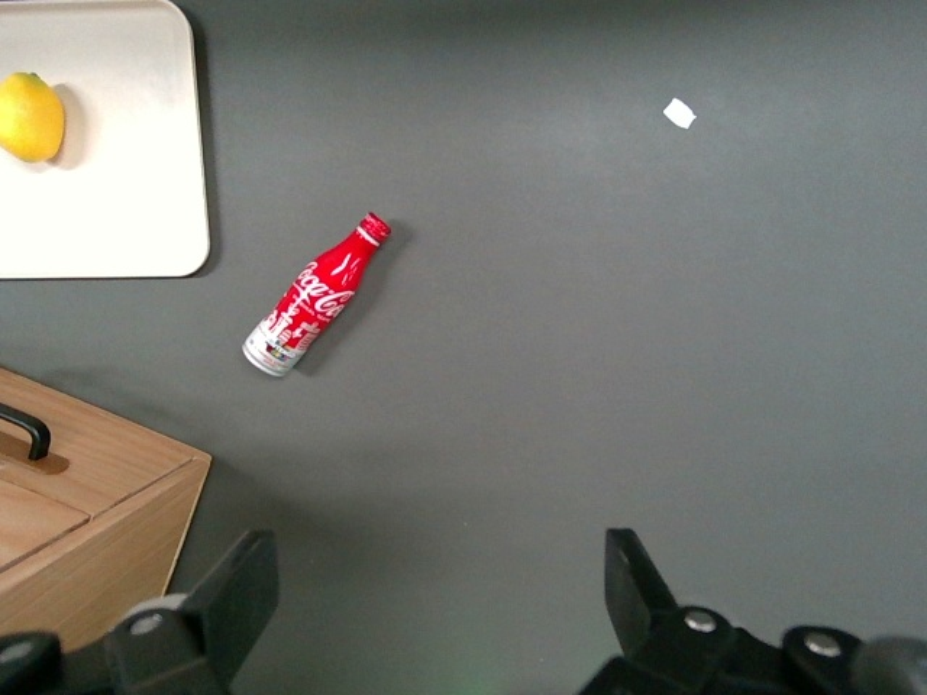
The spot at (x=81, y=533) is 0.194 m above the tabletop.
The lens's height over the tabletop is 0.569 m.
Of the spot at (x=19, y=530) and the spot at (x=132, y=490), the spot at (x=132, y=490) is lower.
